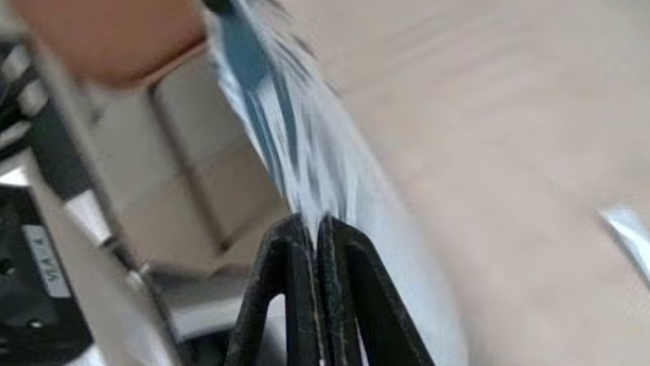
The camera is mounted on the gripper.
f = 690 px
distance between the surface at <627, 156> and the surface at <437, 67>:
11.2 cm
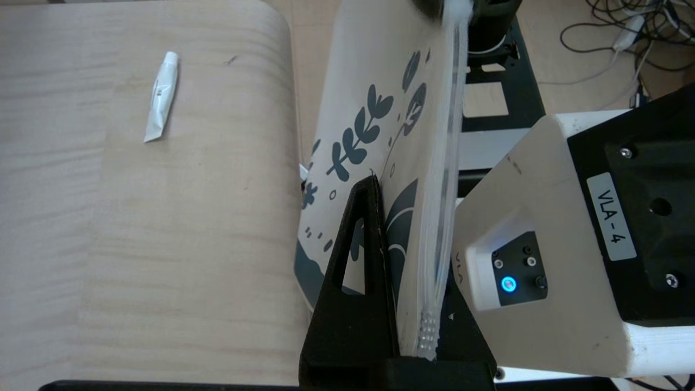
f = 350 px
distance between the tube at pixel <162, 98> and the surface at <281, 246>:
14.2 cm
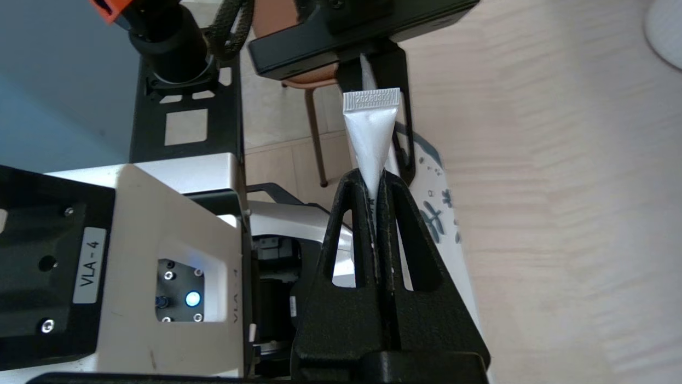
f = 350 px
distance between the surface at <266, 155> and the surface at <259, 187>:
33.4 cm
